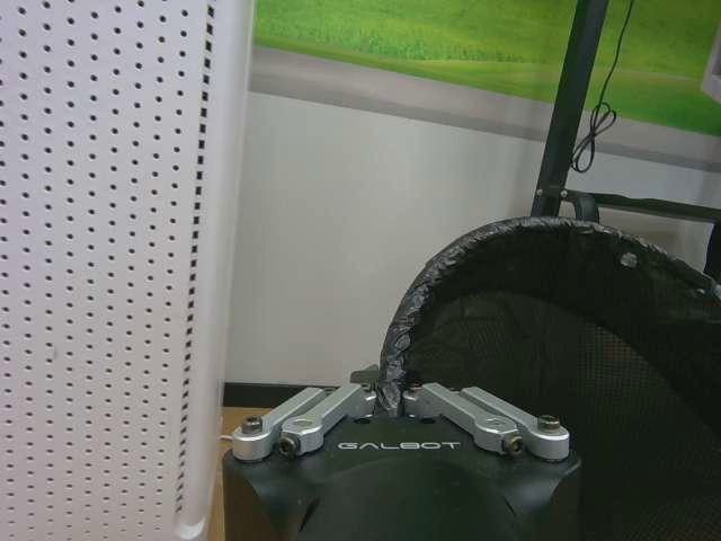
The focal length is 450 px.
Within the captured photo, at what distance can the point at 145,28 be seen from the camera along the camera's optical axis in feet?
1.20

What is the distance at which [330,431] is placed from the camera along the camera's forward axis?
15.4cm

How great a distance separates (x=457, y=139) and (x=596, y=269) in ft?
2.58

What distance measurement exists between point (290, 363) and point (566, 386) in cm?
82.6

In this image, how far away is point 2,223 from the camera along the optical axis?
37.5 centimetres

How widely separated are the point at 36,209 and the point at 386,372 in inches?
14.17

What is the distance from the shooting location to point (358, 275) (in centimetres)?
100.8

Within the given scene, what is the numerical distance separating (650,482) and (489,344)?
11.3 cm

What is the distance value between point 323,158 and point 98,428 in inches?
26.09

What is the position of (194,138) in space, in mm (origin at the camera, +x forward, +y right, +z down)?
(391, -149, -124)

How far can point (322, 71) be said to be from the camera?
887mm

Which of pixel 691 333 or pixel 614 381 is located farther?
pixel 614 381

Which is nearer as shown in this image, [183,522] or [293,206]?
[183,522]

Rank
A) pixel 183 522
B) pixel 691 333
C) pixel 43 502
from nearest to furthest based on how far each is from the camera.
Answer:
pixel 691 333 < pixel 43 502 < pixel 183 522

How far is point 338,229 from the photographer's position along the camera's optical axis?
973 mm

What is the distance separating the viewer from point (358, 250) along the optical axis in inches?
39.14

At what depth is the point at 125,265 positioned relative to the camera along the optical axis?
40.3 cm

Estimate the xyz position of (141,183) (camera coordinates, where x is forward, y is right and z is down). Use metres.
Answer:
(0.390, -0.196, -0.084)

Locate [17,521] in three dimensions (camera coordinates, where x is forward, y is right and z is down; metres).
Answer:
(0.436, -0.342, 0.242)

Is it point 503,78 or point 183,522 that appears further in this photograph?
point 503,78

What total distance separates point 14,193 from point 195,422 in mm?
269

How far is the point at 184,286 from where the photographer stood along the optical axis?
0.42 m

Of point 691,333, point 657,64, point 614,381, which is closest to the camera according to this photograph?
point 691,333
